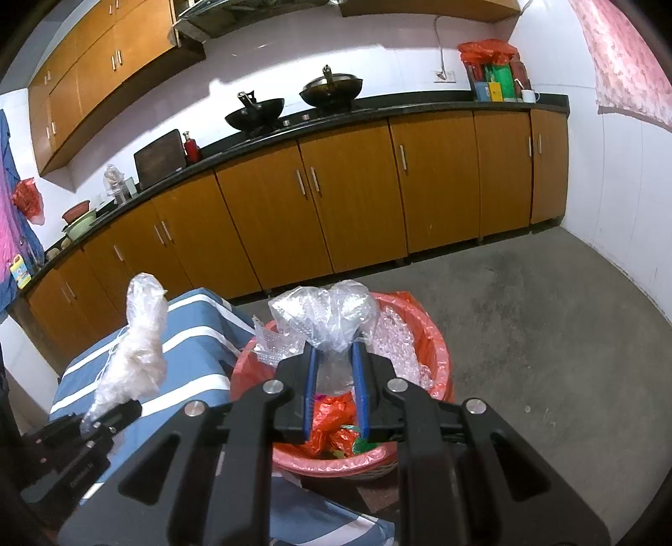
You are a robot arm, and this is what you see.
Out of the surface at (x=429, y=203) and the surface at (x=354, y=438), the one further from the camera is the surface at (x=429, y=203).
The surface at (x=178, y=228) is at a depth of 1.073m.
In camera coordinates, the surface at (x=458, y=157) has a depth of 0.983m.
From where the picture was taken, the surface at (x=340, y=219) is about 1.126m away.
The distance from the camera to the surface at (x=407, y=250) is 1.236m.
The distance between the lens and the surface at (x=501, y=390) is 0.614m.
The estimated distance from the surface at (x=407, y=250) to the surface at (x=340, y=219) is 0.372m.
